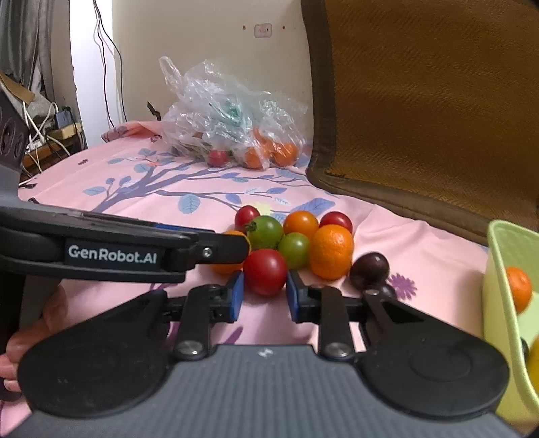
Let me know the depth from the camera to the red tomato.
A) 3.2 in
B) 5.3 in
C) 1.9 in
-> B) 5.3 in
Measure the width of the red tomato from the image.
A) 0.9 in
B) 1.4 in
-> A) 0.9 in
